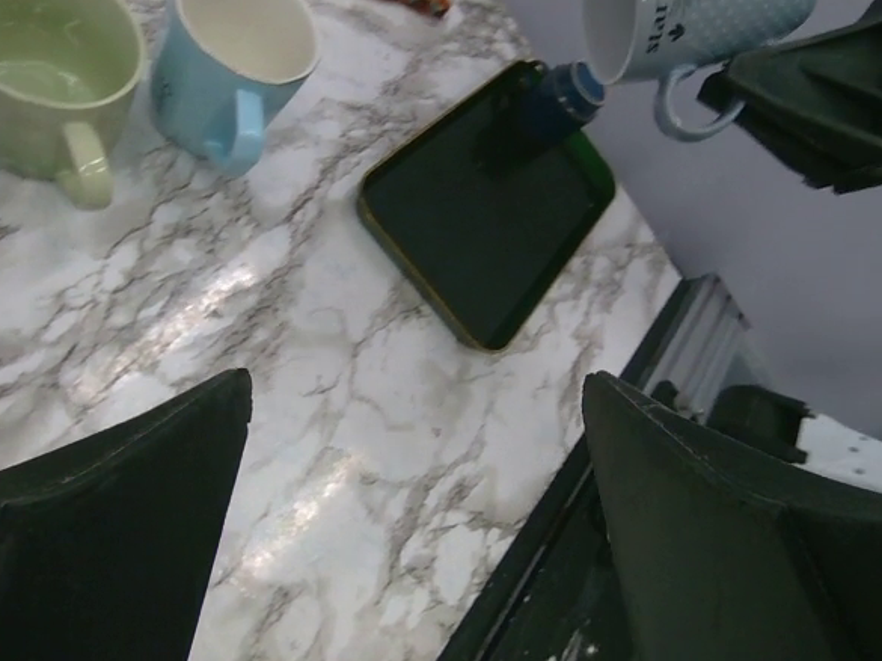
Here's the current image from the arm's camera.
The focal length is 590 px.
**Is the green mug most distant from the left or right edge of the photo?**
Right

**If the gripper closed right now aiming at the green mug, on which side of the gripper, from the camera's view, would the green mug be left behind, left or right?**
Left

